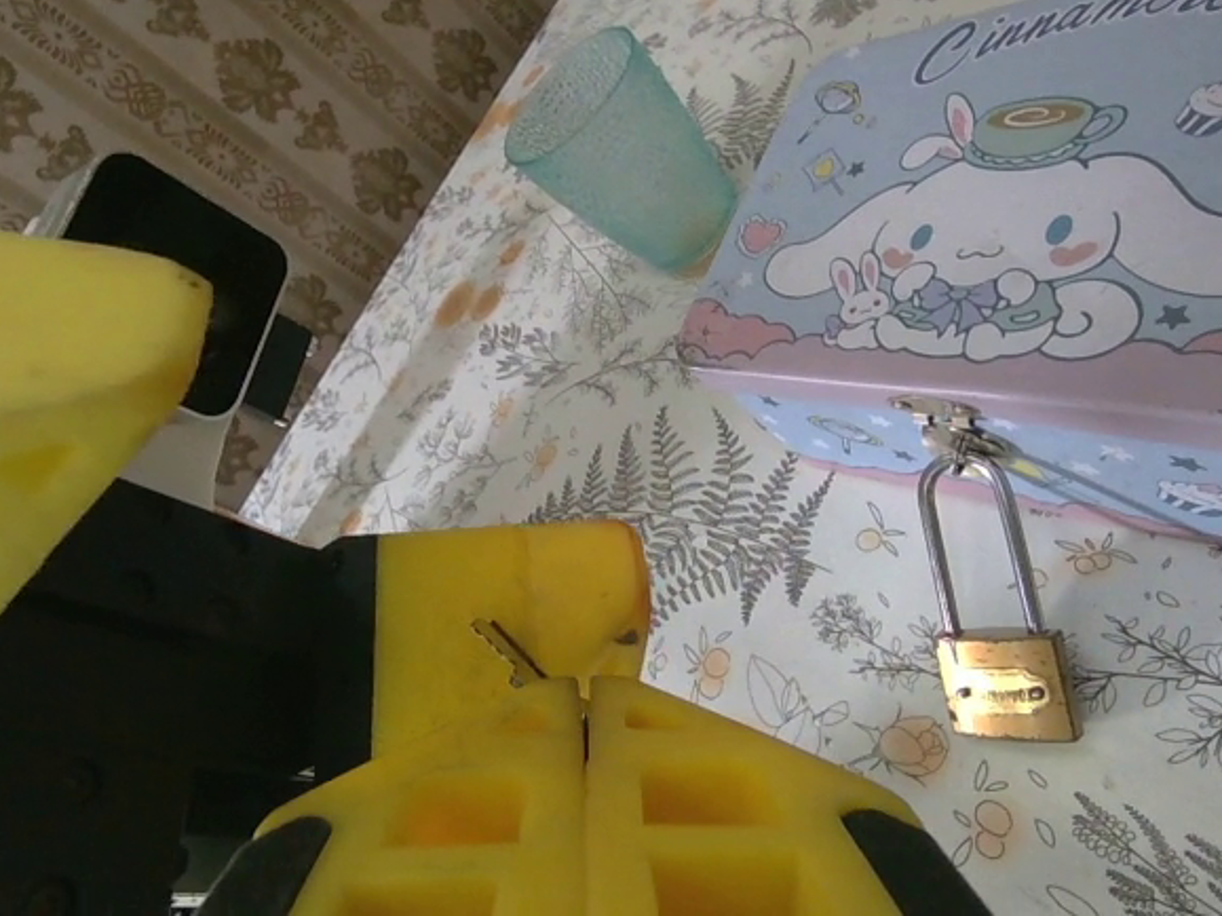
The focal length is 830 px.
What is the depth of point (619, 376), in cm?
40.2
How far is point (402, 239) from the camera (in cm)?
77.7
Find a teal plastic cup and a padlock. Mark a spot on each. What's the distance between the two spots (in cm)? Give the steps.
Teal plastic cup: at (602, 134), depth ≈ 33.9 cm
Padlock: at (1005, 674), depth ≈ 20.5 cm
Difference in the image plane ≈ 20.4 cm
Depth difference = 33.9 - 20.5 = 13.4 cm
Distance = √(difference in the image plane² + depth difference²) = √(20.4² + 13.4²) = 24.4 cm
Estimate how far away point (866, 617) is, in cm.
25.6
